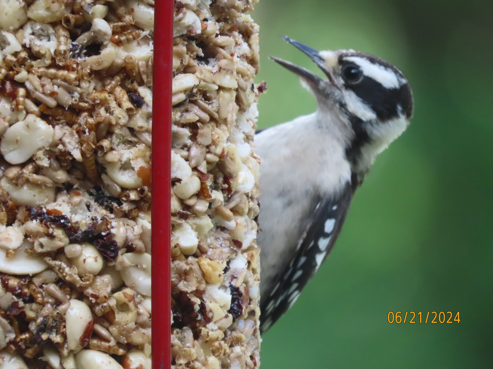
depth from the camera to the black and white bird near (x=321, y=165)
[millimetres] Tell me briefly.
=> Looks like 240 mm.
